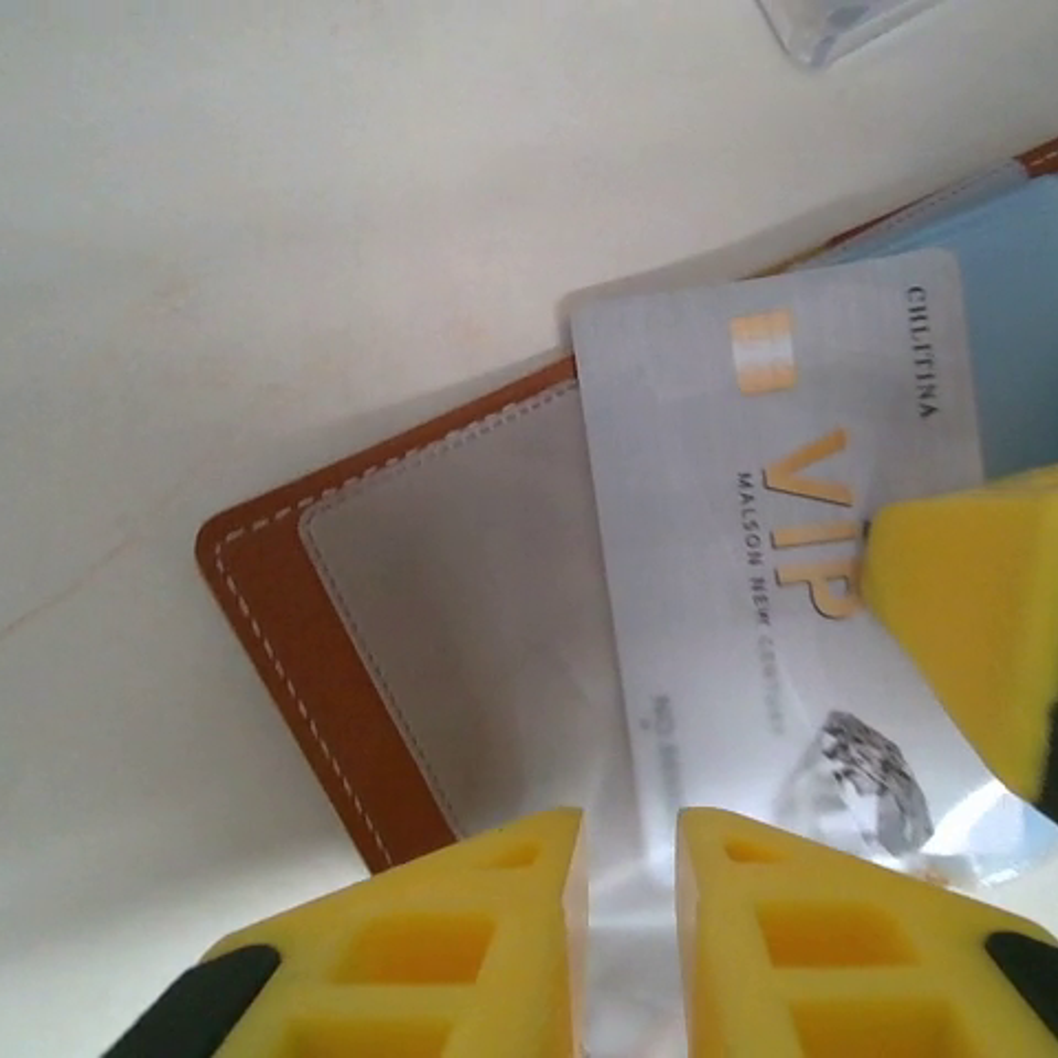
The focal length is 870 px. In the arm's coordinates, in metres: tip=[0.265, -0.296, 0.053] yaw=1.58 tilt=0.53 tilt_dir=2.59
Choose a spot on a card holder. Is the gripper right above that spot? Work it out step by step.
Card holder: pixel (404, 794)
Spot straight below the gripper: (557, 761)
Offset right in the picture ~ -0.022 m
Offset up in the picture ~ -0.003 m
Picture right, in the arm's axes = (cos(yaw), sin(yaw)) = (cos(1.58), sin(1.58)) = (-0.009, 1.000)
Picture up, in the arm's axes = (-sin(yaw), cos(yaw)) = (-1.000, -0.009)
Move = offset right * picture right + offset up * picture up = -0.022 * (-0.009, 1.000) + (-0.003) * (-1.000, -0.009) = (0.003, -0.022) m
Goal = tip + move = (0.265, -0.296) + (0.003, -0.022) = (0.268, -0.318) m
Length of the move = sqrt(0.003**2 + (-0.022)**2) = 0.022 m
Lined up (within 0.02 m)? 0.022 >= 0.02, so no
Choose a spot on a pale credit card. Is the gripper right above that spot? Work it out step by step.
Pale credit card: pixel (761, 408)
Spot straight below the gripper: (557, 761)
Offset right in the picture ~ 0.031 m
Offset up in the picture ~ 0.053 m
Picture right, in the arm's axes = (cos(yaw), sin(yaw)) = (cos(1.58), sin(1.58)) = (-0.009, 1.000)
Picture up, in the arm's axes = (-sin(yaw), cos(yaw)) = (-1.000, -0.009)
Move = offset right * picture right + offset up * picture up = 0.031 * (-0.009, 1.000) + 0.053 * (-1.000, -0.009) = (-0.053, 0.031) m
Goal = tip + move = (0.265, -0.296) + (-0.053, 0.031) = (0.212, -0.265) m
Length of the move = sqrt((-0.053)**2 + 0.031**2) = 0.061 m
Lined up (within 0.02 m)? 0.061 >= 0.02, so no
